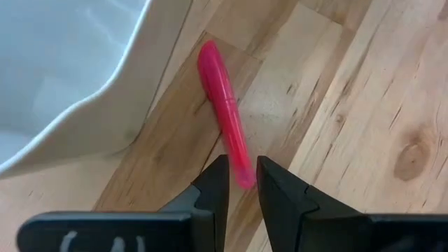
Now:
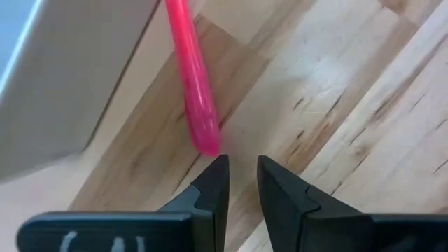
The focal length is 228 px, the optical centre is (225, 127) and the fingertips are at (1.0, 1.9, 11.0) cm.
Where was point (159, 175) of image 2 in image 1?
[181, 167]
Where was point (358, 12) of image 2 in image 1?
[317, 26]
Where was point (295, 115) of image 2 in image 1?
[289, 98]
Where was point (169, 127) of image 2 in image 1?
[186, 121]
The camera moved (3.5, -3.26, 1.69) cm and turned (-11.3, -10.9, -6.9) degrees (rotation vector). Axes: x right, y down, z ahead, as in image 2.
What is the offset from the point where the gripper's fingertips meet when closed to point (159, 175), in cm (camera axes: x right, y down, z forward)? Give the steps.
Match in image 1: (181, 167)
Lens distortion: small
Without the rotation = (181, 167) rotated by (11.3, 10.9, 6.9) degrees = (224, 118)
Shift in x = 224 − 159 = 65 px
Pixels from centre = 224 − 225 = -1 px
Depth = (focal length × move right − pixels from centre × move ahead) / shift = (228 × 3.5 − (-1) × 1.69) / 65 = (798 − (-1.69)) / 65 = 799.69 / 65 = 12.3 cm
Right of the camera = (x − centre x) × depth / focal length = (159 − 225) × 12.3 / 228 = -3.6 cm
Down from the camera = (y − centre y) × depth / focal length = (175 − 127) × 12.3 / 228 = 2.6 cm
Offset = (right, down, depth) − fingertips = (-3.6, 2.6, 12.3) − (1.0, 1.9, 11.0) = (-4.6, 0.7, 1.3) cm
Between the fingers? maybe
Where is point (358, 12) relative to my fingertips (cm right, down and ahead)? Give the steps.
Match in image 1: (317, 26)
Lens distortion: small
Without the rotation = (317, 26) rotated by (11.3, 10.9, 6.9) degrees = (406, -32)
Shift in x = 406 − 358 = 48 px
Pixels from centre = 406 − 225 = 181 px
Depth = (focal length × move right − pixels from centre × move ahead) / shift = (228 × 3.5 − 181 × 1.69) / 48 = (798 − 305.89) / 48 = 492.11 / 48 = 10.3 cm
Right of the camera = (x − centre x) × depth / focal length = (358 − 225) × 10.3 / 228 = 6.0 cm
Down from the camera = (y − centre y) × depth / focal length = (12 − 127) × 10.3 / 228 = -5.2 cm
Offset = (right, down, depth) − fingertips = (6.0, -5.2, 10.3) − (1.0, 1.9, 11.0) = (5.0, -7.1, -0.7) cm
Between the fingers? no
